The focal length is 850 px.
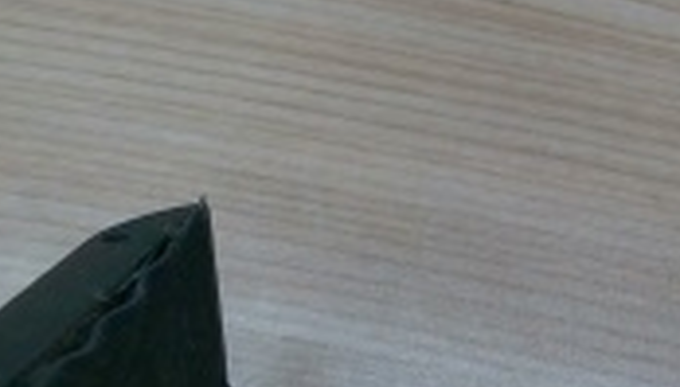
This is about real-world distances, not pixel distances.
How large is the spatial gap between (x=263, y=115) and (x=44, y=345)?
74mm

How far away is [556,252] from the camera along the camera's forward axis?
11.9 centimetres

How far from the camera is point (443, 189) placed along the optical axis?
127 millimetres

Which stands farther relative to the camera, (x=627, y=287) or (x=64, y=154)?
(x=64, y=154)

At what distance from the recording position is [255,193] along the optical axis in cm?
13.1

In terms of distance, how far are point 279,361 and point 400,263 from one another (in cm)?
2.1

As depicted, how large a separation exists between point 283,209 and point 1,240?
0.131ft

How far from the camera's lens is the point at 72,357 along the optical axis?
0.224 ft

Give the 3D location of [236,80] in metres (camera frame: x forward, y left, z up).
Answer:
(0.141, 0.016, 0.018)

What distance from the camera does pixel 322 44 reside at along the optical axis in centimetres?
14.2

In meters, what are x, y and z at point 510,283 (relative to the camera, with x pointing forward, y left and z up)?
(0.118, -0.024, -0.013)

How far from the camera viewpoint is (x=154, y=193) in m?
0.13

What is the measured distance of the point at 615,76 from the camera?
5.16 inches

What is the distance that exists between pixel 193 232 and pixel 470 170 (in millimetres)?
53

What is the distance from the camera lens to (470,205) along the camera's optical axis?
0.409 feet

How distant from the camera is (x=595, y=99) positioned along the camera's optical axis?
0.13 meters

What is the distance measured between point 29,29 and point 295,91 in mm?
46

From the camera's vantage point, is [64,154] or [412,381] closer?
[412,381]

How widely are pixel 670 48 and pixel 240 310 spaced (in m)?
0.08

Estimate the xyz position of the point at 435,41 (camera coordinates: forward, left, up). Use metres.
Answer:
(0.139, -0.016, 0.025)
